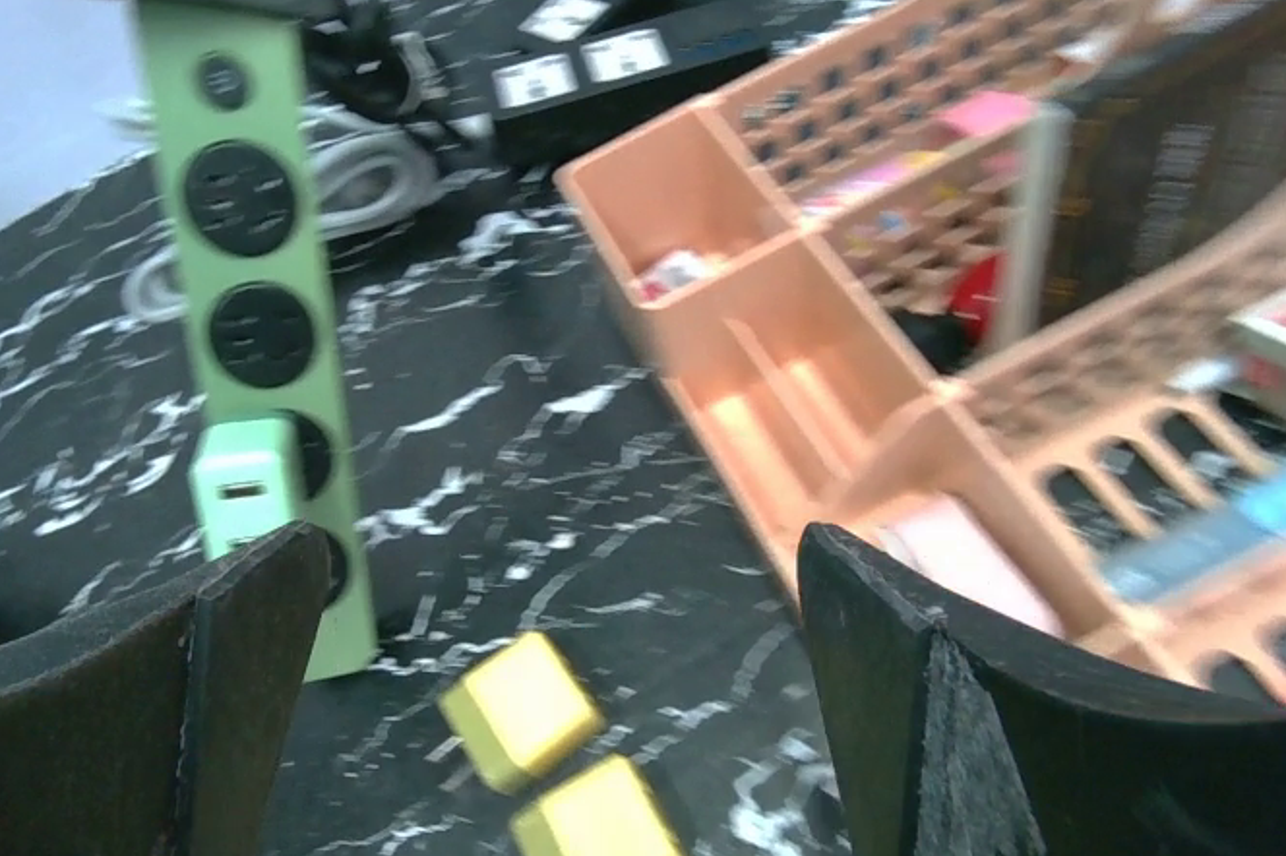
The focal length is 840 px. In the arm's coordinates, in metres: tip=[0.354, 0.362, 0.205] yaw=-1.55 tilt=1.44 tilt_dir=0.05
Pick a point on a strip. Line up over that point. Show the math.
Strip: pixel (254, 258)
Going straight down, the gripper lands at: (708, 754)
Error right in the image ≈ -0.121 m
Error up in the image ≈ 0.138 m
Image right, in the arm's axes = (cos(yaw), sin(yaw)) = (cos(-1.55), sin(-1.55)) = (0.021, -1.000)
Image up, in the arm's axes = (-sin(yaw), cos(yaw)) = (1.000, 0.021)
Move = error right × image right + error up × image up = -0.121 × (0.021, -1.000) + 0.138 × (1.000, 0.021) = (0.135, 0.124) m
Goal = tip + move = (0.354, 0.362) + (0.135, 0.124) = (0.489, 0.486) m
Distance to move = √(0.135² + 0.124²) = 0.183 m
Lined up already (within 0.02 m)? 0.183 ≥ 0.02, so no
